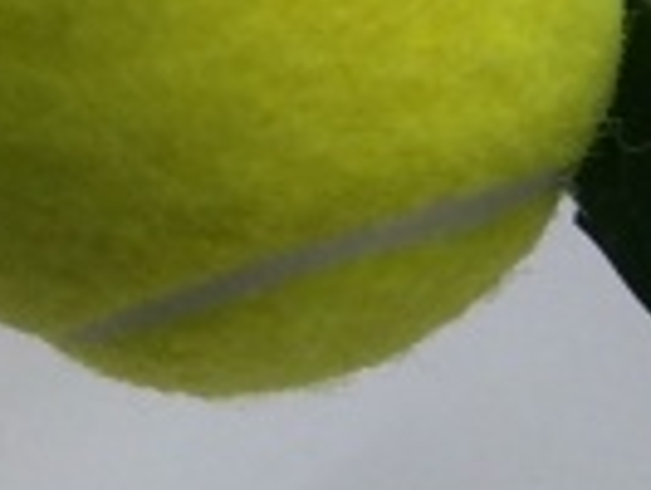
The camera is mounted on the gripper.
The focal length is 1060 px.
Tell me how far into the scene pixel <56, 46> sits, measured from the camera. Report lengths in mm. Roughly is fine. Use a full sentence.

The distance between the lens and pixel <56, 46> is 74 mm.

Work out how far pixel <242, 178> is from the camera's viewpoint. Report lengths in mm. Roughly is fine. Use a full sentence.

The camera is separated from pixel <242, 178> by 76 mm.

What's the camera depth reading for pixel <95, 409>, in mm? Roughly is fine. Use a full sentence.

The estimated depth of pixel <95, 409> from the camera is 269 mm.

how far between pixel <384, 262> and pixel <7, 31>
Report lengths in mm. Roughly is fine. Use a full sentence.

distance from pixel <384, 262> to pixel <7, 31> is roughly 33 mm

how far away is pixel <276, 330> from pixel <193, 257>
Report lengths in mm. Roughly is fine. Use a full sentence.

The estimated distance from pixel <276, 330> to pixel <193, 257> is 10 mm.

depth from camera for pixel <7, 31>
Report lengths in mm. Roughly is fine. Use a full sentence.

The scene depth at pixel <7, 31> is 75 mm.

